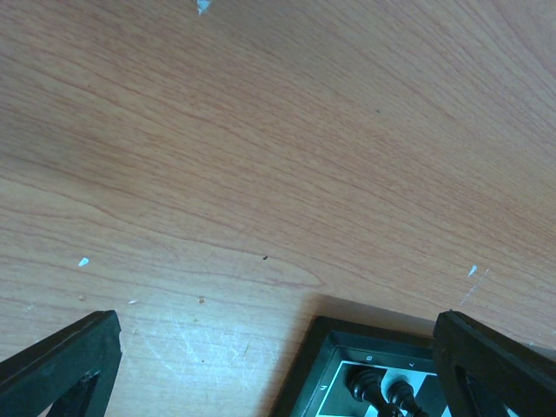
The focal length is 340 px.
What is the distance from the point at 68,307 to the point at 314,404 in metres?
0.124

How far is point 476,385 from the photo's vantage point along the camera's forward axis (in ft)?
0.261

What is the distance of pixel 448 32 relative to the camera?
0.157m

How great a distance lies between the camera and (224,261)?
0.151m

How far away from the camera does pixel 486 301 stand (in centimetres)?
22.3

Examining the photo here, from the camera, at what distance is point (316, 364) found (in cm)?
16.7

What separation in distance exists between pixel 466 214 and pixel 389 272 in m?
0.058

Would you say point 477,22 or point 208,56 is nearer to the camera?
point 208,56

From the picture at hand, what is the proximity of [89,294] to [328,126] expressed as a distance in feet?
0.399

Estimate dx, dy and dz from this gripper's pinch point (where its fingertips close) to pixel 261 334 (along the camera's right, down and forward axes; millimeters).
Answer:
(-7, 28, 73)

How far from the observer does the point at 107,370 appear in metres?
0.089

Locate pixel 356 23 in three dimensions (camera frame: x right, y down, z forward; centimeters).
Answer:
(3.4, -7.9, 14.1)

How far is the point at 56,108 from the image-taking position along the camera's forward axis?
11.4cm

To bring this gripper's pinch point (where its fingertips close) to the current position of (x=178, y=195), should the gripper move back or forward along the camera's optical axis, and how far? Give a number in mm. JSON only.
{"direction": "forward", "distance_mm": 41}

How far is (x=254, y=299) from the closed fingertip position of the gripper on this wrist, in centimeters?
6.7

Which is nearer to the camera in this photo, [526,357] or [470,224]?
[526,357]

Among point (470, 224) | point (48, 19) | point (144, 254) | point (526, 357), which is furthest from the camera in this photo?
point (470, 224)

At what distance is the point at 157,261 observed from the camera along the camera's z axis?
0.141 metres

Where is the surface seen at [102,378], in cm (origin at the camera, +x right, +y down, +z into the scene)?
(-4.4, 4.3, 8.6)

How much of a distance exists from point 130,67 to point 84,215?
56 millimetres

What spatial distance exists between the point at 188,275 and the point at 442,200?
139 millimetres

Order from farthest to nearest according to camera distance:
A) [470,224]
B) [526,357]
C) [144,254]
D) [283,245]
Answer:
1. [470,224]
2. [283,245]
3. [144,254]
4. [526,357]

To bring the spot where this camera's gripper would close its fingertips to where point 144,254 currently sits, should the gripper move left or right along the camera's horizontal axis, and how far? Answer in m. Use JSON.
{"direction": "left", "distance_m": 0.054}

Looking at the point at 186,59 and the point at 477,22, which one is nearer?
the point at 186,59

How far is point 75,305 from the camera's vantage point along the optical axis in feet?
0.439

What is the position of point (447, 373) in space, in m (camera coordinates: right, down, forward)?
(0.045, 0.042, 0.087)

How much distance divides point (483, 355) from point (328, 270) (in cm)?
10.1
